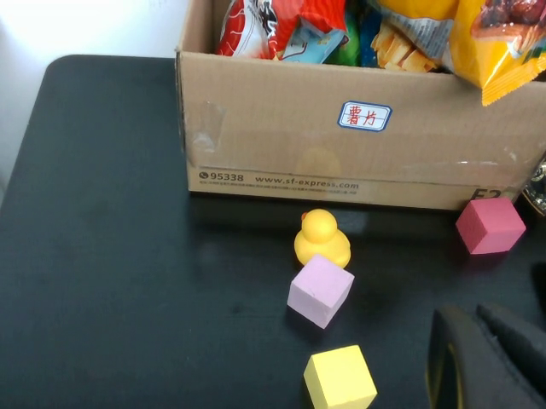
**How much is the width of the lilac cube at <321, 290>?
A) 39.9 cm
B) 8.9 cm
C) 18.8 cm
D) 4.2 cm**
D)

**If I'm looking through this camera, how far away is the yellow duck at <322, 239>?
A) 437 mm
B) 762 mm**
A)

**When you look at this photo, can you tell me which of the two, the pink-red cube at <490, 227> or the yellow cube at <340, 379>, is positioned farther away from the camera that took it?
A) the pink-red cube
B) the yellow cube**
A)

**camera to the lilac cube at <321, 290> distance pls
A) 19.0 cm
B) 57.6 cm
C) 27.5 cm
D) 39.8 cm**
D)

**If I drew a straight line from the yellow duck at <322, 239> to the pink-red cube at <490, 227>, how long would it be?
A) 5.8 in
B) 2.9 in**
A)

